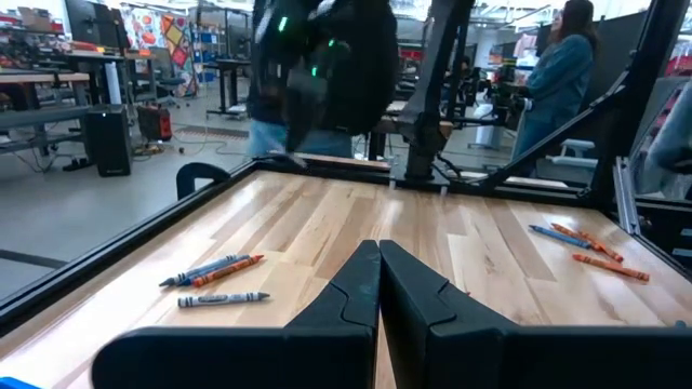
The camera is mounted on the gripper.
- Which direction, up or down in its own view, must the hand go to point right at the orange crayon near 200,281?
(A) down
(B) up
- A
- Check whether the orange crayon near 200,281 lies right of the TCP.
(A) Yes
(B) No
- B
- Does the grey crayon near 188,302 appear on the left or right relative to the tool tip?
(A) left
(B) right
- A
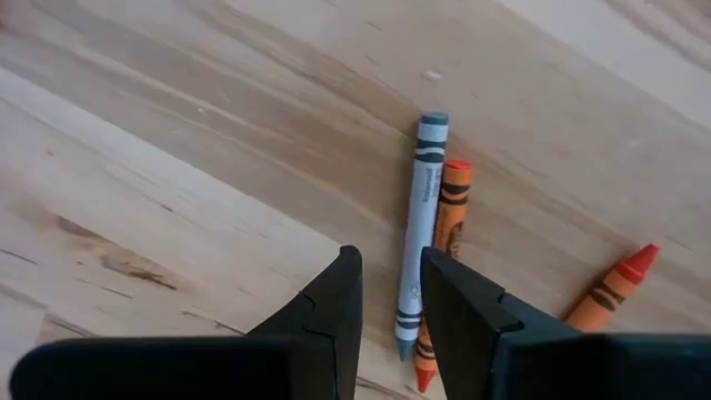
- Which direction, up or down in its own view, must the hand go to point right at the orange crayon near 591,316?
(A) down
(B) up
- A
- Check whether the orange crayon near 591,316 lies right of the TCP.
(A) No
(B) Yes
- B
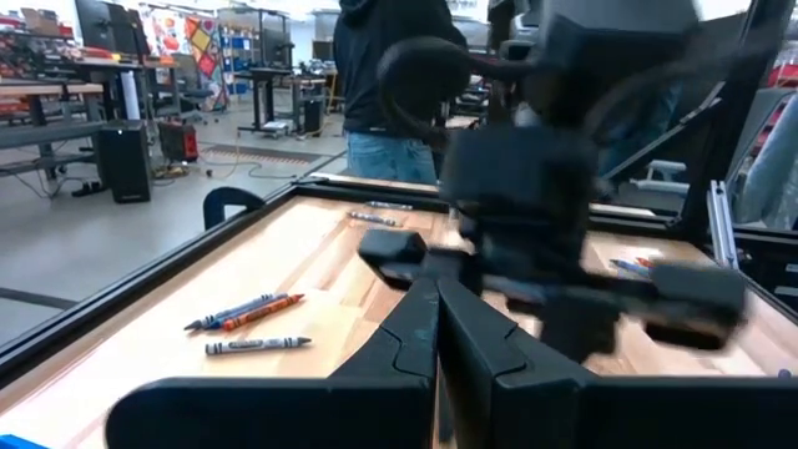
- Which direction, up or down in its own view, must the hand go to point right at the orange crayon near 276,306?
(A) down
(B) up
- A
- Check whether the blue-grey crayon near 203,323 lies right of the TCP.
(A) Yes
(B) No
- B
